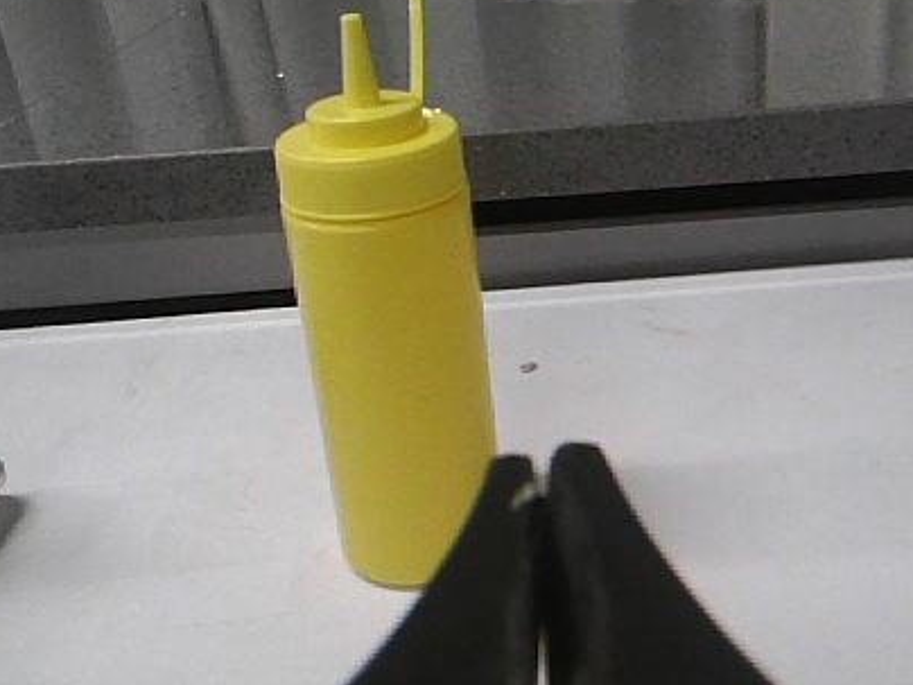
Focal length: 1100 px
Measured along the approach axis, the fingertips are short of the tall yellow plastic squeeze bottle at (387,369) by 22 cm.
Compared with the fingertips, the tall yellow plastic squeeze bottle sits off to the side by 5 cm to the left.
